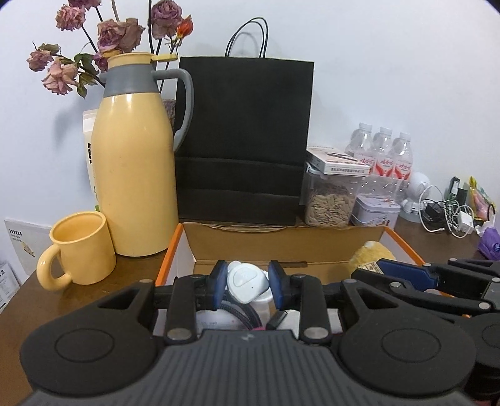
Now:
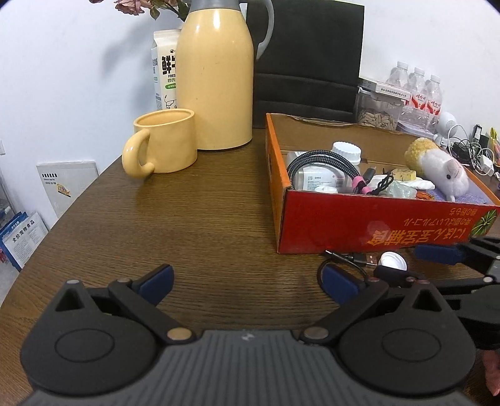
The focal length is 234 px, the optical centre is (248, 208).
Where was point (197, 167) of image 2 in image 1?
[112, 280]
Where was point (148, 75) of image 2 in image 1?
hidden
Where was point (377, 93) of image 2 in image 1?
[326, 174]
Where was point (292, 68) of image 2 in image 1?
[227, 150]
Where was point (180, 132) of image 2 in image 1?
[88, 248]
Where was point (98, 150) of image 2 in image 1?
[55, 218]
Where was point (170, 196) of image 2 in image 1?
hidden
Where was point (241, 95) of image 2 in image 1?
[157, 196]
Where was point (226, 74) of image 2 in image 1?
[135, 176]
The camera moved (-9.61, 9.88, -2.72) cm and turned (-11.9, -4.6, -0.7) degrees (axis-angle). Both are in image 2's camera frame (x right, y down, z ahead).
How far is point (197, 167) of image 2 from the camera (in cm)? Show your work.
In image 1: (112, 280)
Lens distortion: too large to triangulate
Depth by eye ≈ 33.7 cm
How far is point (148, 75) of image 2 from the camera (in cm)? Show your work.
In image 1: hidden, so can't triangulate
Depth by eye ≈ 52.9 cm
